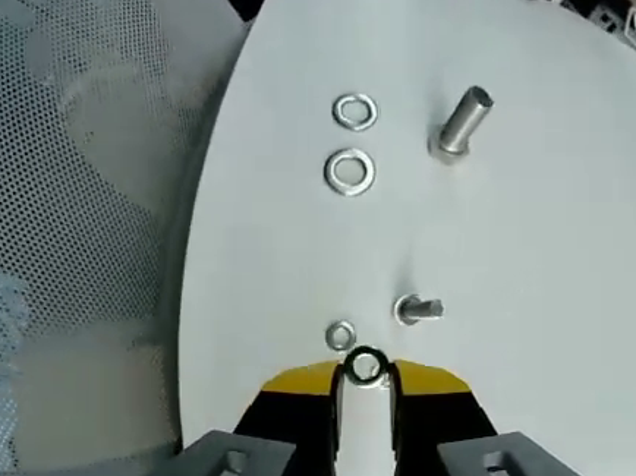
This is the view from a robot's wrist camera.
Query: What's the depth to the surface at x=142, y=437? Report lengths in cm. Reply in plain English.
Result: The distance between the lens and the surface at x=142, y=437 is 18.3 cm.
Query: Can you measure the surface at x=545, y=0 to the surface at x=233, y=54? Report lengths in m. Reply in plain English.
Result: The segment joining the surface at x=545, y=0 and the surface at x=233, y=54 has a length of 0.502 m.
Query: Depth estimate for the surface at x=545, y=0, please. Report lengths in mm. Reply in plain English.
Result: Seen from the camera, the surface at x=545, y=0 lies at a depth of 289 mm.
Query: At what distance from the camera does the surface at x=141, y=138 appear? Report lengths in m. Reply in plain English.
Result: The z-distance from the camera to the surface at x=141, y=138 is 0.204 m.
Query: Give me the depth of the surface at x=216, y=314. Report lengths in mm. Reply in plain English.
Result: The distance from the camera to the surface at x=216, y=314 is 200 mm.
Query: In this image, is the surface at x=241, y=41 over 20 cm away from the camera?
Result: yes
